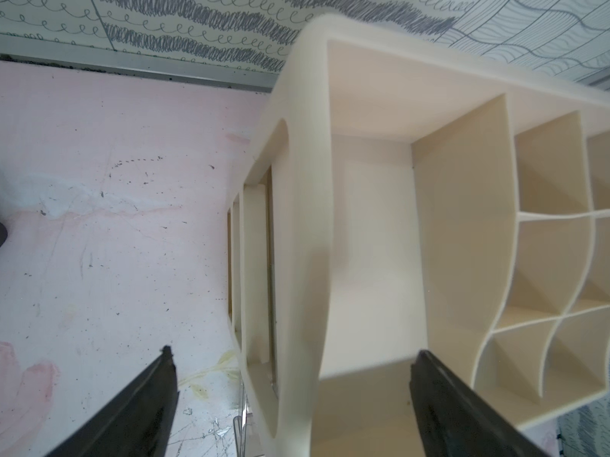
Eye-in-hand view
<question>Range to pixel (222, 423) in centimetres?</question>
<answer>31.6 cm</answer>
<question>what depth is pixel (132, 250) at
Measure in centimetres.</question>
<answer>29.4 cm</answer>
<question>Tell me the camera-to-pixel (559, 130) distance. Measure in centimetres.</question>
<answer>13.2 cm</answer>
